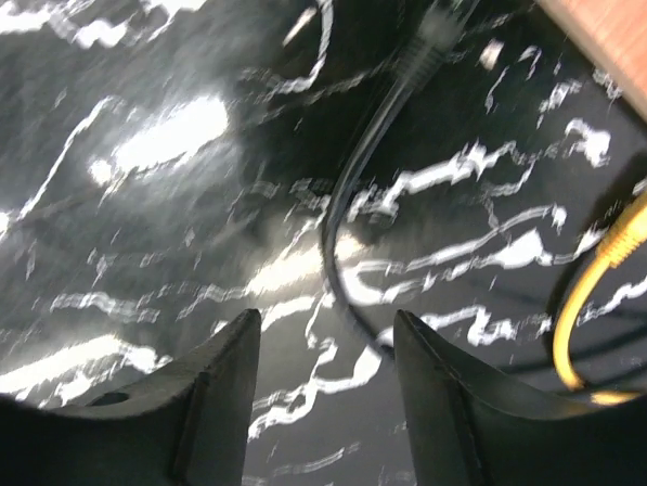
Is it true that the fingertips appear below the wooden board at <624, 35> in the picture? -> Yes.
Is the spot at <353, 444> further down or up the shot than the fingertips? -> Down.
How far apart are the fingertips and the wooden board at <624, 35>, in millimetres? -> About 132 millimetres.
